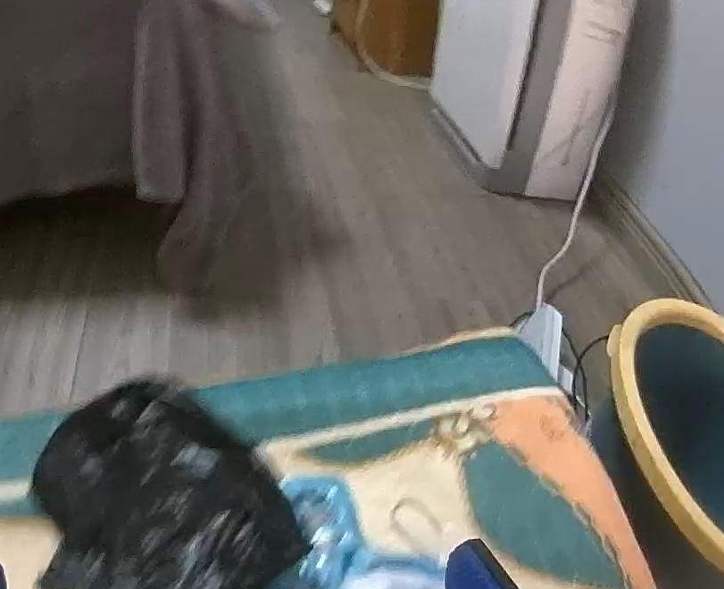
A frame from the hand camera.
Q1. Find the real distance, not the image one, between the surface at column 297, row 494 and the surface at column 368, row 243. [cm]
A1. Approx. 62.5 centimetres

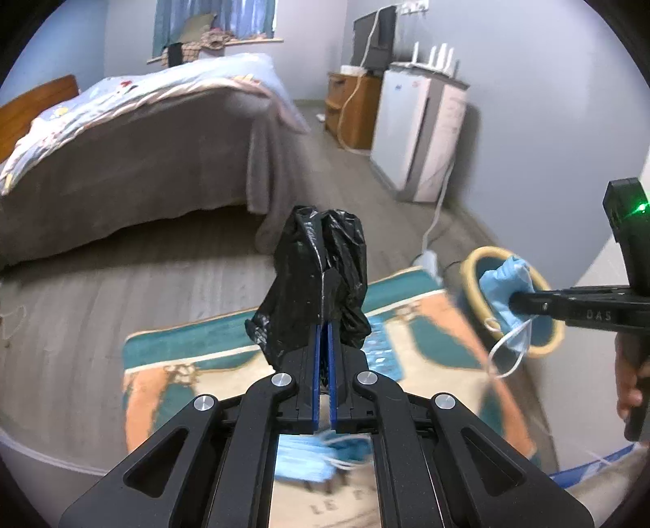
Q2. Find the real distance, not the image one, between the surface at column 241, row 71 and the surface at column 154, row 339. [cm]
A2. Approx. 66.5 centimetres

